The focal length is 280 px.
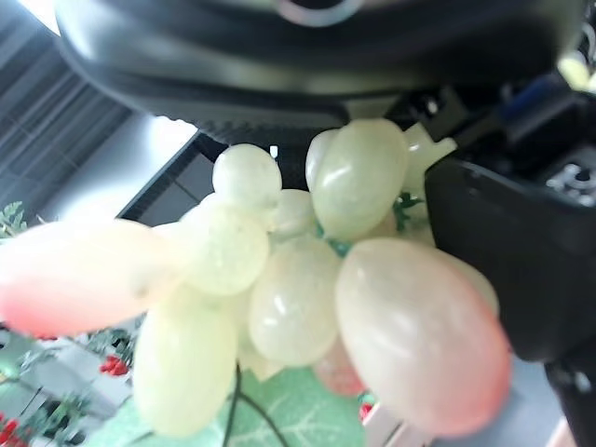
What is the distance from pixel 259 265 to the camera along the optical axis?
74 mm

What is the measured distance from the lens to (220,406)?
74 mm

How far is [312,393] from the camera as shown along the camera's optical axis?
7.7cm

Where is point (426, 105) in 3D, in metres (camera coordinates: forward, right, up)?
(0.057, 0.023, 0.026)

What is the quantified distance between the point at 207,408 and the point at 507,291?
0.076m

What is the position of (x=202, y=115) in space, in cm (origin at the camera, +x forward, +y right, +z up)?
(5.8, -2.2, 2.4)

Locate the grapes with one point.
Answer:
(278, 298)

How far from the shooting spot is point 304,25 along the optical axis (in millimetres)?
44

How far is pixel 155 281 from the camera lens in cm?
6.2

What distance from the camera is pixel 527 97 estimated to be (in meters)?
0.053

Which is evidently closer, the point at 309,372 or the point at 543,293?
the point at 543,293

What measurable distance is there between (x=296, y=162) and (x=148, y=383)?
9.0cm

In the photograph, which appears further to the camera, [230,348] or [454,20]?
[230,348]

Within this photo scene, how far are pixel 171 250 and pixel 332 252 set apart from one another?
3.9 centimetres

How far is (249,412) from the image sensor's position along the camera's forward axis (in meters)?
0.076

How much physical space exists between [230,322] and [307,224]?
0.118 ft

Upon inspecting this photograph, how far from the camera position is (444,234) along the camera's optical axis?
70mm
